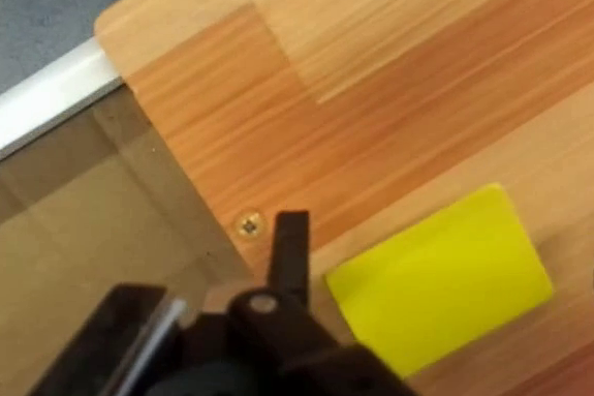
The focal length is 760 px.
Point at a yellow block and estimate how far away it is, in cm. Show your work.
Position in the image: (440, 280)
Opposite edges: (352, 333), (528, 236)
Span in pixels = sqrt((528 - 352)^2 + (333 - 236)^2) = 201 px
Real span ≈ 5.0 cm
Distance from the camera = focal length * real span / span in pixels = 760 * 5.0 / 201 = 18.9 cm
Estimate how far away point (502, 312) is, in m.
0.193
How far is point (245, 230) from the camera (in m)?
0.188
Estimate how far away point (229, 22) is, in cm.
17.8
